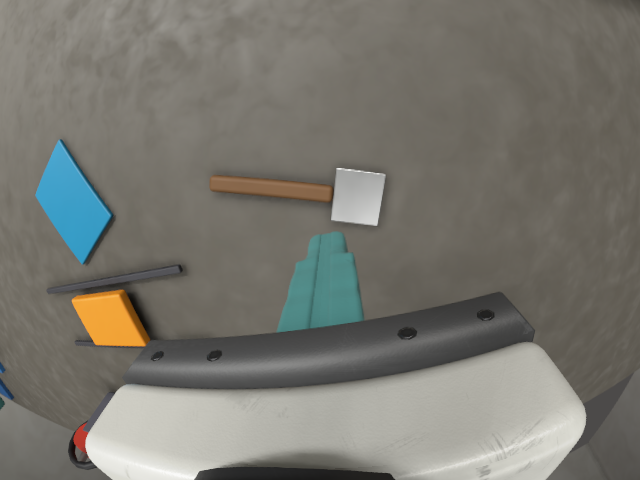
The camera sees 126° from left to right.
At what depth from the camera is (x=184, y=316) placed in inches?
14.23

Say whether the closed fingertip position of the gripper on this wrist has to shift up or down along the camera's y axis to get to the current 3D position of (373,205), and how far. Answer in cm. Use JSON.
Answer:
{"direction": "up", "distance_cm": 4.1}

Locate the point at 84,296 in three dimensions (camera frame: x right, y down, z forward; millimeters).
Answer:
(-362, 87, 339)

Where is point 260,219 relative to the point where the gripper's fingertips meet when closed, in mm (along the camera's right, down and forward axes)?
(-70, -29, 122)

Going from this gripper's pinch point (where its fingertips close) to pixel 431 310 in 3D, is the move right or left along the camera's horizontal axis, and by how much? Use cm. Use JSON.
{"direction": "right", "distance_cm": 2.3}

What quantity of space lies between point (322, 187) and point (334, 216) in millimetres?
33

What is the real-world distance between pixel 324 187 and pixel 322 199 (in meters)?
0.012

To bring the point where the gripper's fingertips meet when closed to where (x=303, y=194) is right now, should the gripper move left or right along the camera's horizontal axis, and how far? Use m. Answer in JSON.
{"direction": "left", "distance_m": 0.023}

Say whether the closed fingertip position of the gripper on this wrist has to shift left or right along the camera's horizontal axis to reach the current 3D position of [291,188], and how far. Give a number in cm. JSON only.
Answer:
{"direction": "left", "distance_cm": 3.5}

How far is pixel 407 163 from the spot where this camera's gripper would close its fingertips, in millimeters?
150

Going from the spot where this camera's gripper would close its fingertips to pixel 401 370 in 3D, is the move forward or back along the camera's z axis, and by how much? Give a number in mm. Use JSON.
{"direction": "back", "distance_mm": 130}

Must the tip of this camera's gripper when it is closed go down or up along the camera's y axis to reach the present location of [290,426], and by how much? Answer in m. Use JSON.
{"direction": "down", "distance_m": 0.027}

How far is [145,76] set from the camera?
25.3cm

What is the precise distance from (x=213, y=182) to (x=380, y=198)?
171mm

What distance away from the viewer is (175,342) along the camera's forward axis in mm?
79

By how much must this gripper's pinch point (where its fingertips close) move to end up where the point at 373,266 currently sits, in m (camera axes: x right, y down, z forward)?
(0.053, 0.023, 0.135)

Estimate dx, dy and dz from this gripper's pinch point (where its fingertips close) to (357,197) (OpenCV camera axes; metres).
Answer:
(0.031, -0.049, 0.101)

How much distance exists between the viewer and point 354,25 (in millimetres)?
231

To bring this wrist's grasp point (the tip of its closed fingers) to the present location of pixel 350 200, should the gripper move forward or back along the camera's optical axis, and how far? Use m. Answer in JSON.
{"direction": "forward", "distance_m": 0.102}

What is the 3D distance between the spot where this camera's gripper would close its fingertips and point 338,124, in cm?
14.6
